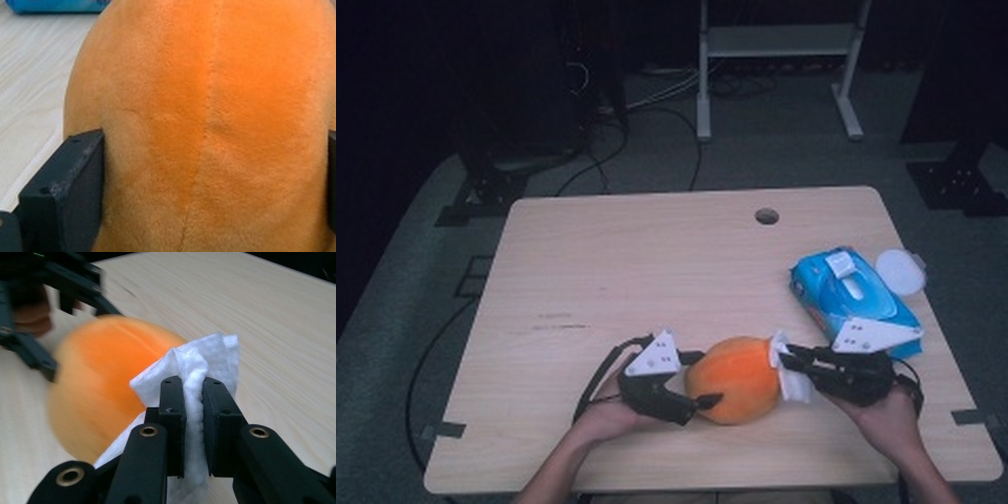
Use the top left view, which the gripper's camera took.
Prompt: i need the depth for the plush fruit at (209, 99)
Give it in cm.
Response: 8.1 cm

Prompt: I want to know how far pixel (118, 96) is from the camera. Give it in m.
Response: 0.089 m

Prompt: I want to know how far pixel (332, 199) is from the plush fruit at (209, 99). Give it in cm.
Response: 4.2 cm

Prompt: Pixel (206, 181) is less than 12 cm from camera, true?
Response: yes

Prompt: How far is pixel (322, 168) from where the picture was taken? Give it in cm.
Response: 8.6 cm

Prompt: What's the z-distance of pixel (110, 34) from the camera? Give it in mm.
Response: 95 mm

